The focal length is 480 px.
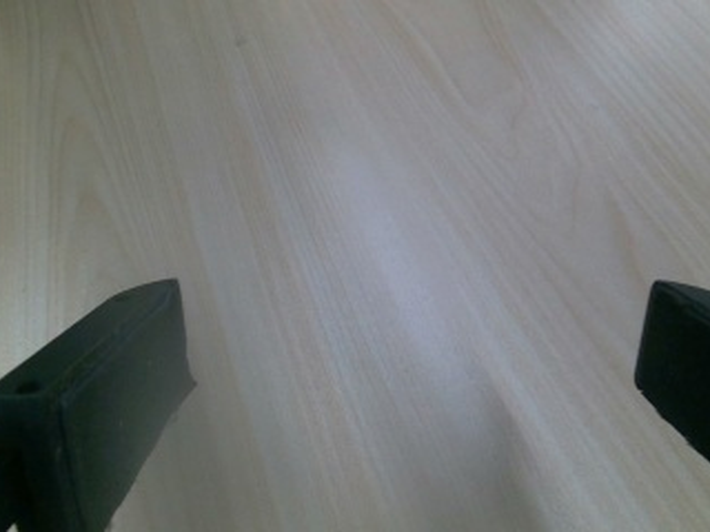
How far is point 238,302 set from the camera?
0.17 meters

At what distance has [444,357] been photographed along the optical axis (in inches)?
6.09

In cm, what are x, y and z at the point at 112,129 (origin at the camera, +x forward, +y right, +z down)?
(20.3, -10.2, -5.7)

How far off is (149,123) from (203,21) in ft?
0.21

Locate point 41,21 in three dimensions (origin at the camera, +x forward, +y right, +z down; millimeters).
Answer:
(235, -152, -119)

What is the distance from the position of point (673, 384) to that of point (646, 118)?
150 millimetres

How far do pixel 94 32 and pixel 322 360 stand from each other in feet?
0.65

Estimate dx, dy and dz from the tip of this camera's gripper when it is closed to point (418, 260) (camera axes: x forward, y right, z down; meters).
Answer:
(0.059, 0.011, -0.010)

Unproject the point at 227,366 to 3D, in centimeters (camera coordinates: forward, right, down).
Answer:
(15.7, -4.1, 3.3)

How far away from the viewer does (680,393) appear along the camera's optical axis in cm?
8.3

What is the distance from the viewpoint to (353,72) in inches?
8.36

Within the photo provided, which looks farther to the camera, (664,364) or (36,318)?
(36,318)

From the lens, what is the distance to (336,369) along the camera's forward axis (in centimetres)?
15.5

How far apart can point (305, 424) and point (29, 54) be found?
21.5 centimetres

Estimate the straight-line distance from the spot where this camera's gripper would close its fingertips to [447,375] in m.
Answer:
0.05

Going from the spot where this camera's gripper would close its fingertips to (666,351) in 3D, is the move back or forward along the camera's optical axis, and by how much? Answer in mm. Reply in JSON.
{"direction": "back", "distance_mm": 26}

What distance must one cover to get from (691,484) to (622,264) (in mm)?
71

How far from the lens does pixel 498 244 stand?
17.2 centimetres

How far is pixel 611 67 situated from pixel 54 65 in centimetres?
25.0

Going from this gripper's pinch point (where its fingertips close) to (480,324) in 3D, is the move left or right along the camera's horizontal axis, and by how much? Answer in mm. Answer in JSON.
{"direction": "right", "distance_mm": 30}

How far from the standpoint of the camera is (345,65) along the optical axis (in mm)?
214

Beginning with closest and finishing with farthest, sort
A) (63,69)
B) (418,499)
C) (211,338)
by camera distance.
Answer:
1. (418,499)
2. (211,338)
3. (63,69)

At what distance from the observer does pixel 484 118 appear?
0.649 ft

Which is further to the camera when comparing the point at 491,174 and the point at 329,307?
the point at 491,174

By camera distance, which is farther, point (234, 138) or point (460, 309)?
point (234, 138)

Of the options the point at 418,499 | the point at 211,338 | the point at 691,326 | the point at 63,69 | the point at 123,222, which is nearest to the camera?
the point at 691,326

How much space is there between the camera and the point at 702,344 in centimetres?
7.7
